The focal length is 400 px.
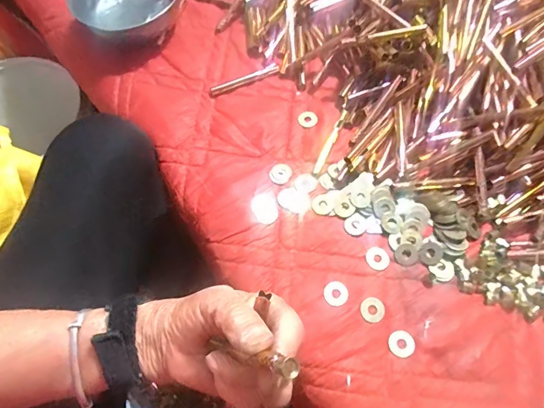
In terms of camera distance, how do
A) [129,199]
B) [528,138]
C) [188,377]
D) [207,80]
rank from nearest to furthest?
[188,377] < [528,138] < [129,199] < [207,80]

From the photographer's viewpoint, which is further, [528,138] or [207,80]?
[207,80]

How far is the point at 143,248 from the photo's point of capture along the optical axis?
452mm

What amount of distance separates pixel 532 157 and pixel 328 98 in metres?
0.221

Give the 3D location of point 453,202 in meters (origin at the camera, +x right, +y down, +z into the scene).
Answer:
(0.182, -0.002, 0.404)

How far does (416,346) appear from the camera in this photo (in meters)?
0.351

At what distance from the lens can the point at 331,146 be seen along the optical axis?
450 millimetres

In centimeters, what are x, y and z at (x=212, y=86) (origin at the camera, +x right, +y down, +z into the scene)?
(-7.3, -14.5, 49.9)

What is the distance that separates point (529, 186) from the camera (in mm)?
405

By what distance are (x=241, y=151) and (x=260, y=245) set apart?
116 mm

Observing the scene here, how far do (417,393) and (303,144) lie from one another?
0.878ft

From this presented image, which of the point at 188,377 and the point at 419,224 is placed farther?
the point at 419,224

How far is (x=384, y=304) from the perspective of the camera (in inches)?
14.60

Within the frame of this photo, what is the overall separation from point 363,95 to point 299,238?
186mm

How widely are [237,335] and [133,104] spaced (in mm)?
363

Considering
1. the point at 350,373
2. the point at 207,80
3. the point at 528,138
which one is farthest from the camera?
the point at 207,80

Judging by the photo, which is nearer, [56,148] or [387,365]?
[387,365]

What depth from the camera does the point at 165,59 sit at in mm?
518

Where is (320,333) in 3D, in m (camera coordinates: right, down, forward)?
(0.043, 0.115, 0.358)

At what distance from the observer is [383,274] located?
38.5 cm

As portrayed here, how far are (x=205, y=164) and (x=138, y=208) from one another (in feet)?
0.292

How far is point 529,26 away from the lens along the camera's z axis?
1.344 feet

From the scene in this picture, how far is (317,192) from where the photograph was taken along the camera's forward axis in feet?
1.396
